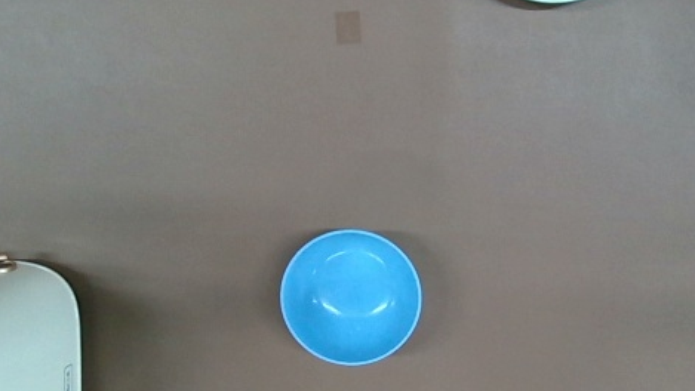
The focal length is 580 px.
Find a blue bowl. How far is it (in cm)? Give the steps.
Position in the image: (351, 292)
Endpoints: (280, 297), (421, 297)
Size in pixels = 421 - 280 = 141 px
Real size ≈ 13.6 cm
Depth = focal length × real size / size in pixels = 580 × 13.6 / 141 = 55.9 cm
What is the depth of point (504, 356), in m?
0.617
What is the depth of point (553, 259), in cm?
59.8
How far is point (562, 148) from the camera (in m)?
0.577
